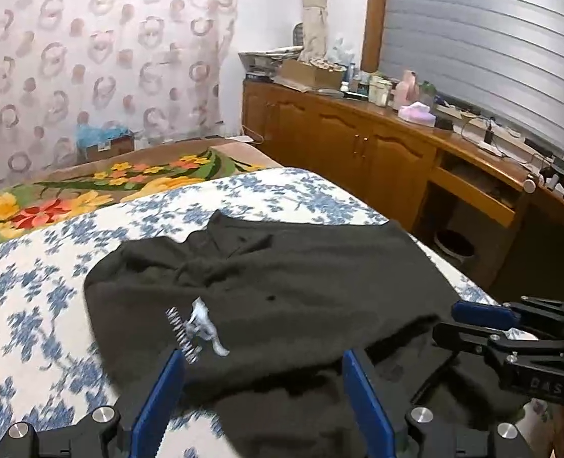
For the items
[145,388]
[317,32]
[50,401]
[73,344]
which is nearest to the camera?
[145,388]

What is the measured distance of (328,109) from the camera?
1585mm

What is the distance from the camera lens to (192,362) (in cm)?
16.7

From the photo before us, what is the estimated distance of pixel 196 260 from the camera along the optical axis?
253 millimetres

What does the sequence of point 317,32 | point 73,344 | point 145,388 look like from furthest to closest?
point 317,32, point 73,344, point 145,388

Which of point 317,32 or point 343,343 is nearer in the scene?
point 343,343

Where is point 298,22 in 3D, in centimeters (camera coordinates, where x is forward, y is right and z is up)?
(208.7, 15.8, 165.4)

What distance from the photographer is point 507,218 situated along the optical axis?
956 millimetres

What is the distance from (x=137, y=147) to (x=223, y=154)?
90.3cm

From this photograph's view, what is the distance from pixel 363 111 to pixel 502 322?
1.40 meters

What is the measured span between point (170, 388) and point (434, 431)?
0.269ft

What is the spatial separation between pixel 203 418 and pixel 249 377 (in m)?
0.04

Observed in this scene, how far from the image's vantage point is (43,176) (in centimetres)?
101.6

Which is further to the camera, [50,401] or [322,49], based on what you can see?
[322,49]

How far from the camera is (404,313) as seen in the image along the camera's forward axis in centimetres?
23.5

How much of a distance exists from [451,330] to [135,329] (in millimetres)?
211

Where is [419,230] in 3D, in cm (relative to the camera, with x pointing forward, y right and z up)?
(140.3, 66.1, 1.0)

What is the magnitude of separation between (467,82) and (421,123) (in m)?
0.45

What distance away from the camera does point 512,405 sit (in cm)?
15.2

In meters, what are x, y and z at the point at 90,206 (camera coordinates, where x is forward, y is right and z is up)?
(0.879, -0.614, 0.096)

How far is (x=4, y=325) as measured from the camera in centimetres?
17.9

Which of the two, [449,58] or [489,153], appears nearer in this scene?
[489,153]

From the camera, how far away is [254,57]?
1.99 metres
